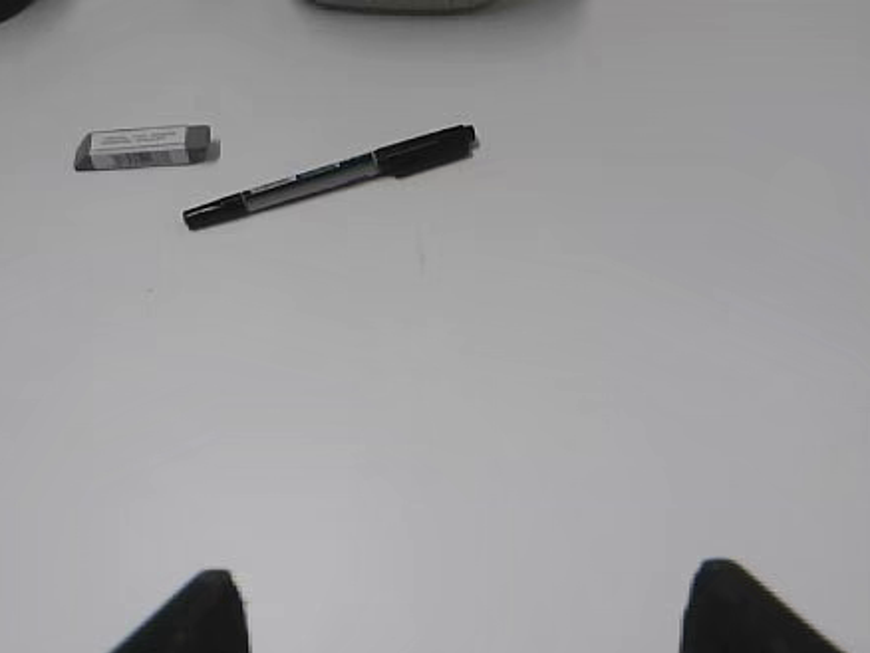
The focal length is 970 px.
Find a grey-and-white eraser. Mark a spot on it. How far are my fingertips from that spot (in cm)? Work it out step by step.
Where the fingertips would meet: pixel (469, 645), depth ≈ 12.1 cm
Grey-and-white eraser: pixel (163, 143), depth ≈ 44.9 cm
Ahead = object depth − fingertip depth = 44.9 − 12.1 = 32.8 cm
Right of the fingertips ≈ -14.3 cm
Down from the fingertips ≈ -16.2 cm
Distance = √(ahead² + right² + down²) = √(32.8² + (-14.3)² + (-16.2)²) = 39.3 cm
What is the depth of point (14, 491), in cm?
37.4
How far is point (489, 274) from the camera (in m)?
0.422
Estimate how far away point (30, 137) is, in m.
0.466
